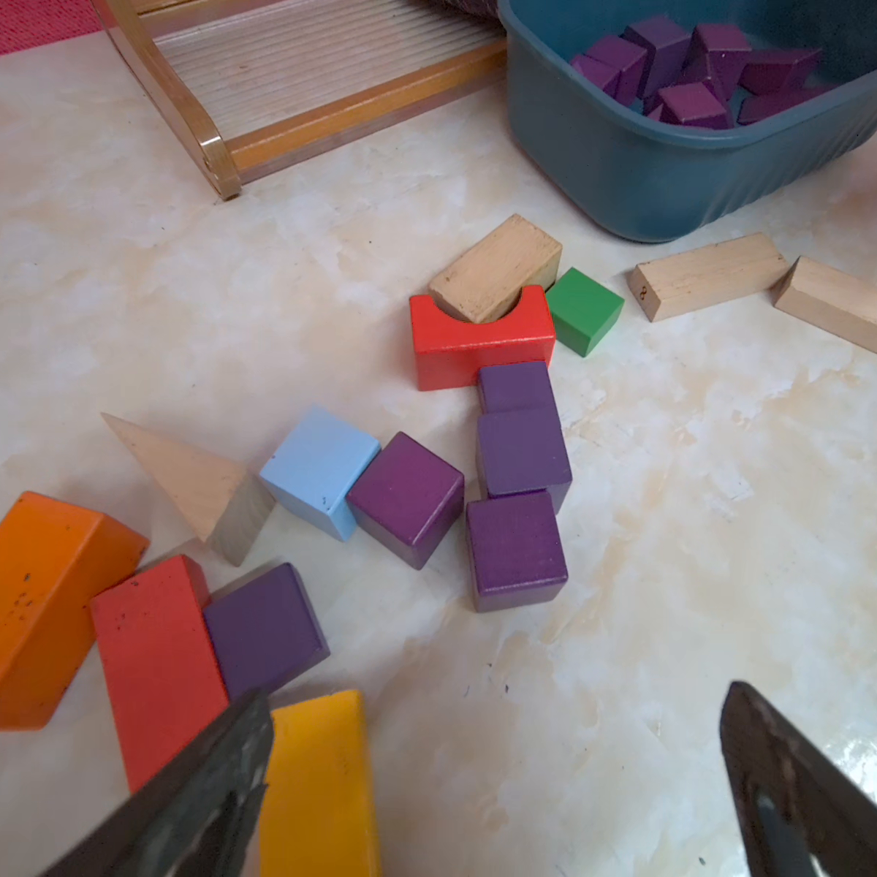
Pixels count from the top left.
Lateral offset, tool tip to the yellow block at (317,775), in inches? For the yellow block at (317,775): 1.9 inches left.
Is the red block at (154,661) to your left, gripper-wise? yes
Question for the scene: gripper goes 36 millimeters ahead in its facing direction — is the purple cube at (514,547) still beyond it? yes
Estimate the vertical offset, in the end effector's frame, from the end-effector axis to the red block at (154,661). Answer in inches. It's 1.5 inches down in the gripper's frame.
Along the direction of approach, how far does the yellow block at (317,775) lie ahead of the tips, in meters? Around 0.020 meters forward.
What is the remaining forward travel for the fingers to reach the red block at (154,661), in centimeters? The red block at (154,661): 4.2 centimeters.
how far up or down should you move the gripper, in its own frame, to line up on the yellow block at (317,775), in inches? Move 2.2 inches down.
